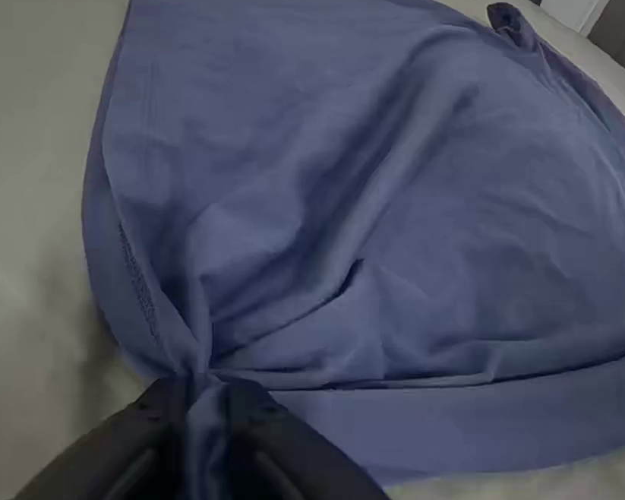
Prompt: i need the depth for the spot at pixel (518, 286)
Use meters.
Response: 0.210

Prompt: What distance is there between the spot at pixel (184, 365) and the spot at pixel (365, 346)? Use meters.
Response: 0.067

Prompt: What is the depth value of the spot at pixel (490, 426)? Use meters.
Response: 0.158

Prompt: distance from camera to the spot at pixel (184, 365)? Use meters.
Response: 0.116

Prompt: Which object has the greater depth, the spot at pixel (365, 346) or the spot at pixel (424, 262)?
Response: spot at pixel (424, 262)

Prompt: Let me know the depth of the spot at pixel (348, 368). Use meters.
Response: 0.148

Prompt: More than 0.39 metres between the camera and the spot at pixel (22, 103)? (Y/N)
Response: N

